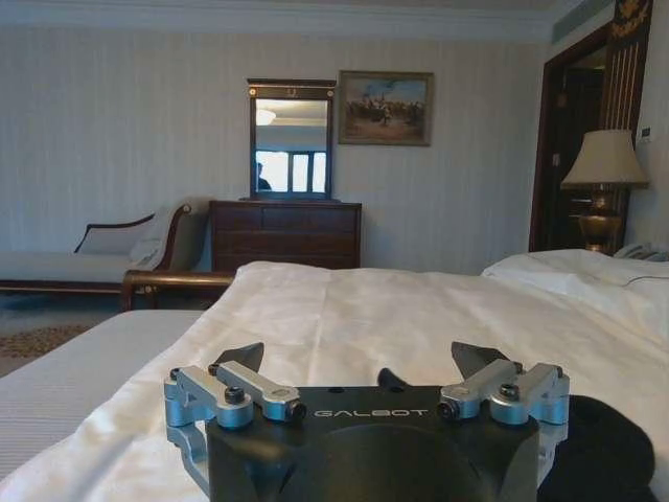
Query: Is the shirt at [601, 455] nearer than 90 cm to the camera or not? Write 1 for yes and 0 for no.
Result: 1
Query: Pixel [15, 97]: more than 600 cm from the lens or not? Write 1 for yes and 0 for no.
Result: 0
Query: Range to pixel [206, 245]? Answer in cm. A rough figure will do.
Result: 346 cm or so.
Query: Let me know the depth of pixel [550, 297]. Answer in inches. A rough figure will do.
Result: It's roughly 47 in from the lens.
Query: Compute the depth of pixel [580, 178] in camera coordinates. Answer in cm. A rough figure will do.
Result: I'd estimate 232 cm.
